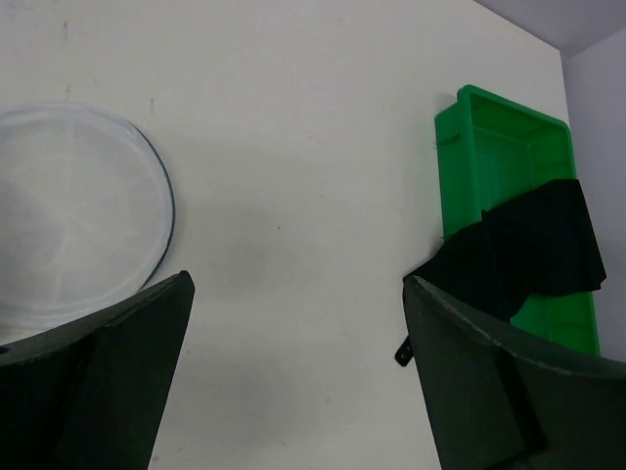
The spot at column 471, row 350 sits 87 mm from the camera.
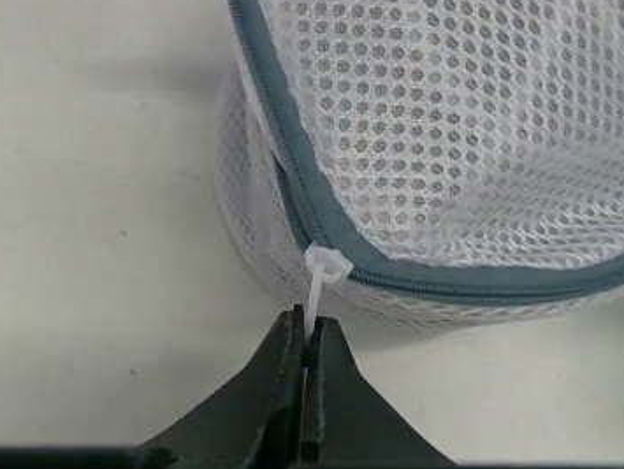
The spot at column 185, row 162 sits 269 mm from the camera.
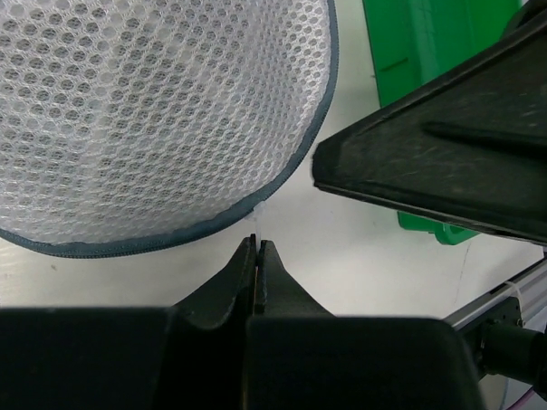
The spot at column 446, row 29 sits 460 mm from the camera.
